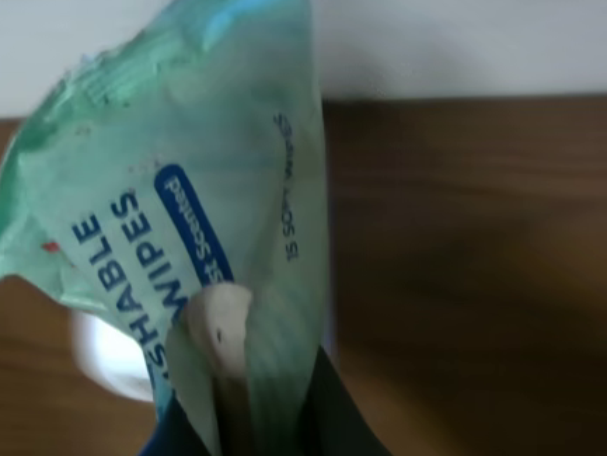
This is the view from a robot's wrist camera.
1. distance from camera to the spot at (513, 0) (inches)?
8 inches
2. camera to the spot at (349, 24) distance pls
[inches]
8 inches
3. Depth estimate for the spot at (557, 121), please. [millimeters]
271 millimeters
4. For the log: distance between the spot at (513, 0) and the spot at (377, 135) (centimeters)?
9 centimeters
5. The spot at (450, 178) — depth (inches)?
10 inches
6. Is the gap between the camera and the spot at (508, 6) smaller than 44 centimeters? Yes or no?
Yes
